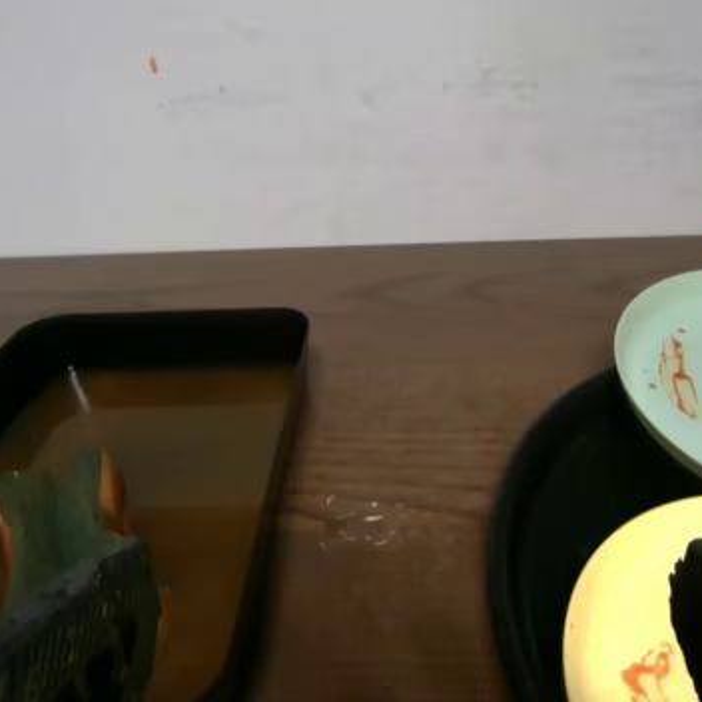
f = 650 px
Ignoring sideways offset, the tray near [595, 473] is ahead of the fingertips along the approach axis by 0.202 m.
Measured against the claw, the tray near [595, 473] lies right.
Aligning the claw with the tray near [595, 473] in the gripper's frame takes 0.093 m to the right and 0.136 m down.
